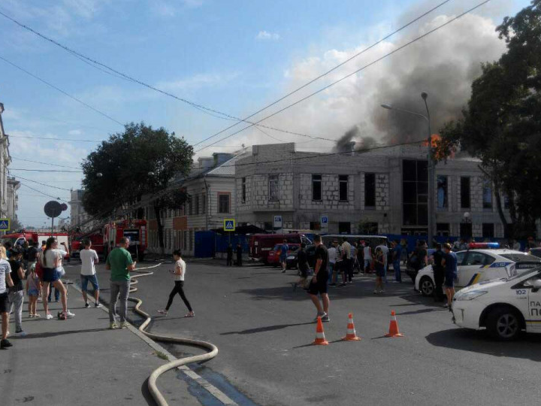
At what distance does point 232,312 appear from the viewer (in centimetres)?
1378

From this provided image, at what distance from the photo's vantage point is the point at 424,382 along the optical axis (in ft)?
23.6

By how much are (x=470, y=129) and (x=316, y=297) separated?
753 inches

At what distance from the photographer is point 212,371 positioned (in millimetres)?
8154

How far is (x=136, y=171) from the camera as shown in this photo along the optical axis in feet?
163

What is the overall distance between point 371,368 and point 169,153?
147 feet

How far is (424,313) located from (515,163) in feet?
47.8

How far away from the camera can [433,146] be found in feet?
106

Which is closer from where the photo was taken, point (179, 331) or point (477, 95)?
point (179, 331)

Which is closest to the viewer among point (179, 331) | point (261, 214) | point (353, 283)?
point (179, 331)

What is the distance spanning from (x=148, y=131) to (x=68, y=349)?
147 feet

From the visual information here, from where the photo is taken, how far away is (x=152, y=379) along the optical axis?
7.01 m

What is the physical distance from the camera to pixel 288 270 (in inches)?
1191

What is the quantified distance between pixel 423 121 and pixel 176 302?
78.1 feet

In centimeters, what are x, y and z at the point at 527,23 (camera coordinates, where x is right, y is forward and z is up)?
(1121, 2594, 784)

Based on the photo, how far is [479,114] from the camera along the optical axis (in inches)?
1065

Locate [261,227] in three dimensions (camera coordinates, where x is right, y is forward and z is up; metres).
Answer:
(-0.71, 44.12, -1.84)

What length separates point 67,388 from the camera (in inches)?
272

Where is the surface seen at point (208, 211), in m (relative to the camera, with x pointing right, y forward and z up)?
(-5.62, 53.00, -0.78)

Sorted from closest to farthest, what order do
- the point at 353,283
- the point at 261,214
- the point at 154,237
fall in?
the point at 353,283, the point at 261,214, the point at 154,237

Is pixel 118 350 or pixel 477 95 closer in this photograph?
pixel 118 350

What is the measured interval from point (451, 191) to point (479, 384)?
41.5 m

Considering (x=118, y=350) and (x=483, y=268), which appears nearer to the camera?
(x=118, y=350)
